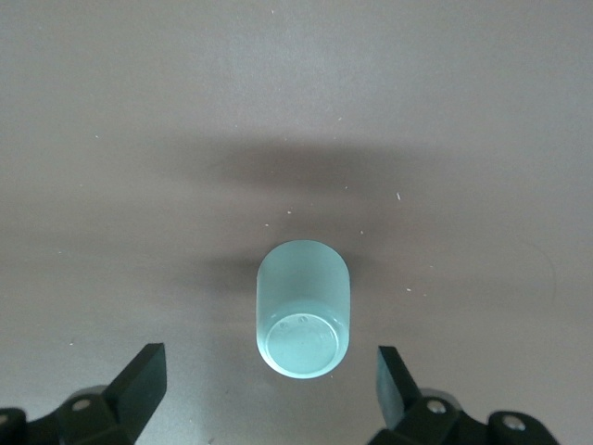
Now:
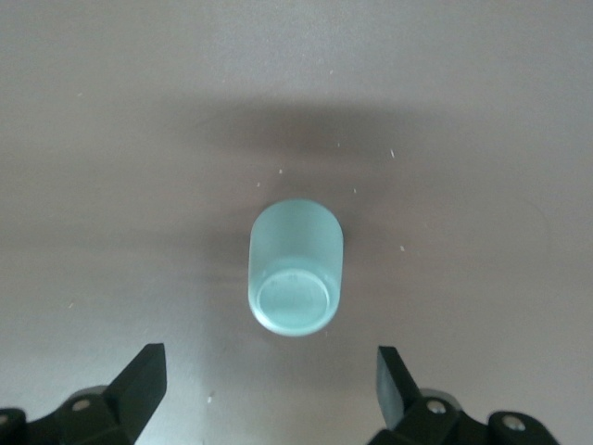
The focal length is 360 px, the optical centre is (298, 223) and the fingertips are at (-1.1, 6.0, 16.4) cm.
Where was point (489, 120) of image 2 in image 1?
[492, 165]
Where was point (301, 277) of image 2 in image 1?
[311, 320]
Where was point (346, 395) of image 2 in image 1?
[352, 442]
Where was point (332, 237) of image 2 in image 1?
[340, 279]
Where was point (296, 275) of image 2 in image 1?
[305, 318]
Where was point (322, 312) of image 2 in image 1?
[332, 356]
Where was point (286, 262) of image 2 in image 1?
[296, 304]
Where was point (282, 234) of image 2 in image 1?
[291, 275]
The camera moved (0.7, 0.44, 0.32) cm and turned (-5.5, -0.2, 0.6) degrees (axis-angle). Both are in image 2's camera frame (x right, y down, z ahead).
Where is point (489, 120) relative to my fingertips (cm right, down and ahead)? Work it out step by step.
Match in image 1: (492, 165)
Lens distortion: small
Corrected for the turn = (492, 165) rotated by (5.5, 0.2, -0.6) degrees = (497, 127)
Disparity in x = 497 - 489 = 8 px, too small to triangulate
Estimated depth ≈ 25.5 cm
Right of the camera ≈ 13.7 cm
Down from the camera ≈ -7.4 cm
Offset = (right, down, depth) - fingertips = (13.7, -7.4, 25.5) - (-1.1, 6.0, 16.4) = (14.8, -13.4, 9.1) cm
Between the fingers? no
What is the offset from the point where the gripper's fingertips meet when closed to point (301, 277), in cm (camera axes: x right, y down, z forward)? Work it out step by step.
Match in image 1: (311, 320)
Lens distortion: small
Corrected for the turn = (311, 320) rotated by (5.5, 0.2, -0.6) degrees = (313, 284)
Disparity in x = 313 - 301 = 12 px
Pixels from centre = 313 - 298 = 15 px
Depth = (focal length × move right - pixels from centre × move ahead) / disparity = (360 × 0.7 - 15 × 0.32) / 12 = (252 - 4.8) / 12 = 247.2 / 12 = 20.6 cm
Right of the camera = (x - centre x) × depth / focal length = (301 - 298) × 20.6 / 360 = 0.2 cm
Down from the camera = (y - centre y) × depth / focal length = (277 - 223) × 20.6 / 360 = 3.1 cm
Offset = (right, down, depth) - fingertips = (0.2, 3.1, 20.6) - (-1.1, 6.0, 16.4) = (1.3, -2.9, 4.2) cm
Between the fingers? no
